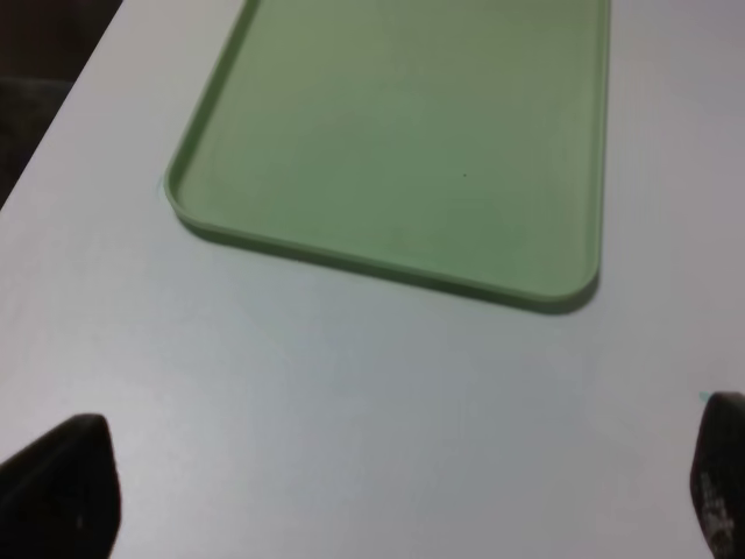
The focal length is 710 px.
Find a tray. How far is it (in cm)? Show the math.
Position in the image: (409, 128)
Endpoints: (183, 140), (603, 157)
Size in the image = √((603 − 183)² + (157 − 140)²) = 420 px
Physical size ≈ 26.4 cm
Distance = focal length × physical size / size in the image = 710 × 26.4 / 420 = 44.6 cm
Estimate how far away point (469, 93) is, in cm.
48.0
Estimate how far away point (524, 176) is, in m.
0.446
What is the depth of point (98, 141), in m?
0.447
